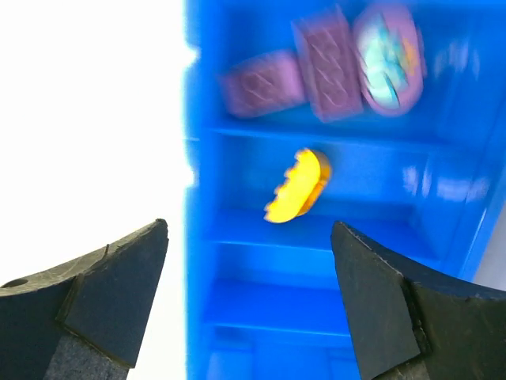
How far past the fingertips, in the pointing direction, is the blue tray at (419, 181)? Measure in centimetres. about 10.2 centimetres
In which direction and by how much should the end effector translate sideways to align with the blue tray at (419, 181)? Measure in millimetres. right 148 millimetres
